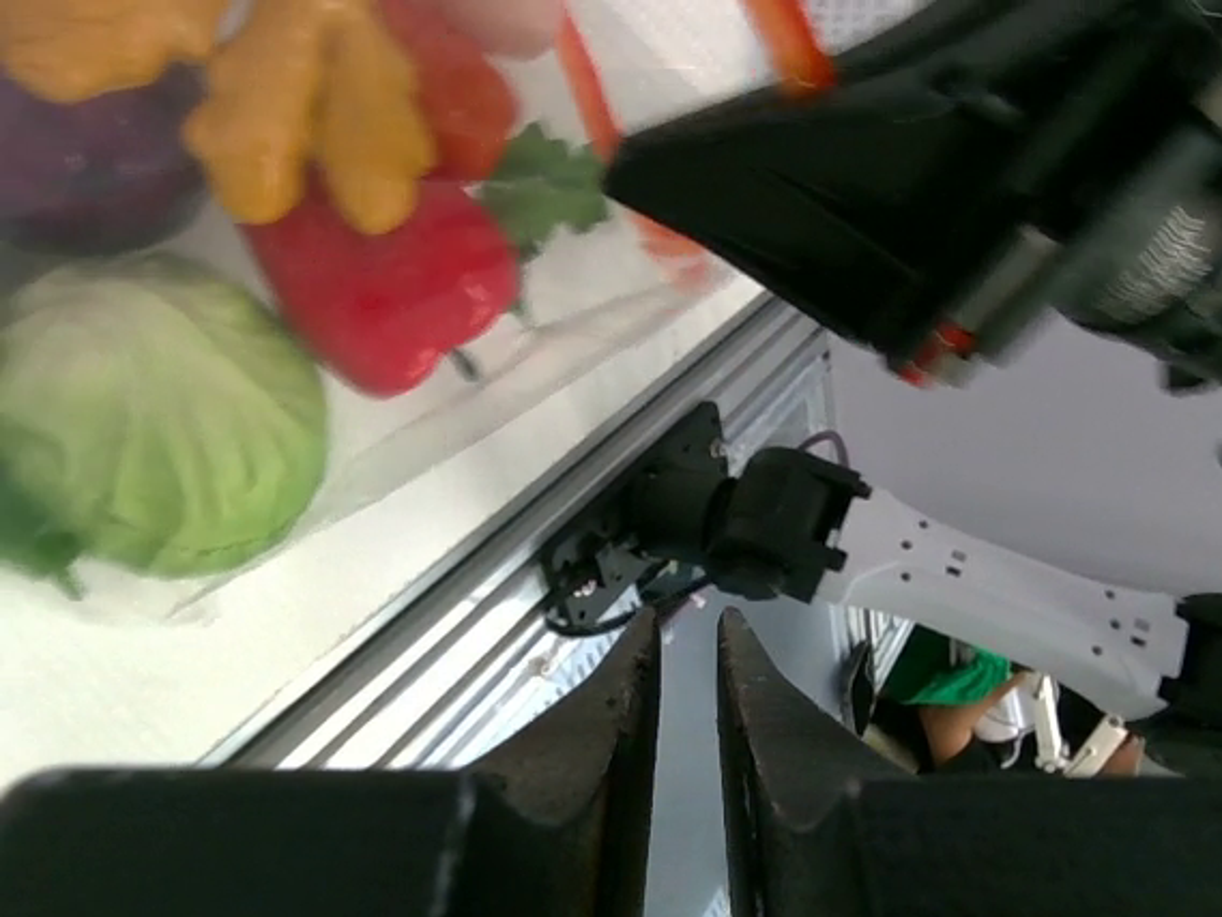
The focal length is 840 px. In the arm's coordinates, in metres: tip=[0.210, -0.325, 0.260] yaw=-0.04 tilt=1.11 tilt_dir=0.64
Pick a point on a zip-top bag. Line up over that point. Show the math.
Zip-top bag: pixel (537, 355)
Going straight down, the gripper lands at: (180, 480)
Gap right in the image ≈ 0.233 m
Gap up in the image ≈ 0.009 m
Image right, in the arm's axes = (cos(yaw), sin(yaw)) = (cos(-0.04), sin(-0.04)) = (0.999, -0.040)
Image up, in the arm's axes = (-sin(yaw), cos(yaw)) = (0.040, 0.999)
Move = gap right · image right + gap up · image up = 0.233 · (0.999, -0.040) + 0.009 · (0.040, 0.999) = (0.233, 0.000) m
New position = tip + move = (0.210, -0.325) + (0.233, 0.000) = (0.443, -0.325) m
Distance to move = √(0.233² + 0.000²) = 0.233 m
Lined up to begin with (within 0.02 m)? 0.233 ≥ 0.02, so no
